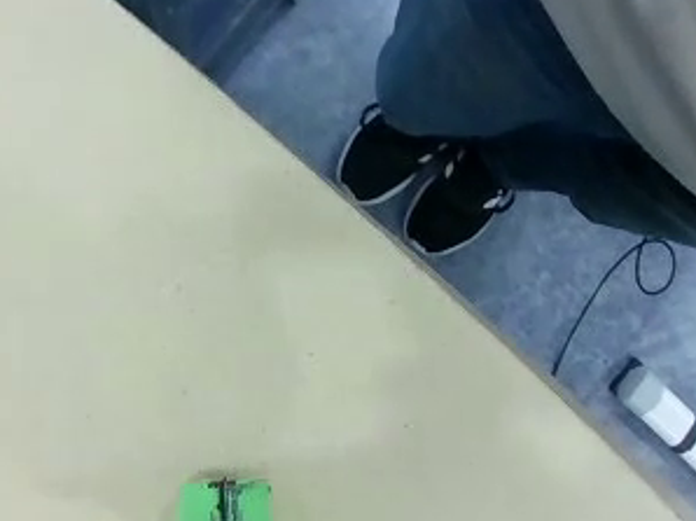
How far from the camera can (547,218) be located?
1.179m

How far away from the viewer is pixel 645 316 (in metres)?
1.222

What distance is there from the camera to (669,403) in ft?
3.786

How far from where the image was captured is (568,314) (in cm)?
118.1

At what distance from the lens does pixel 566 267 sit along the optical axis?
117.9cm

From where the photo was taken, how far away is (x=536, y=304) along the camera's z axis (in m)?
1.182

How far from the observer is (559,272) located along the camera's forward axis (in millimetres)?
1179
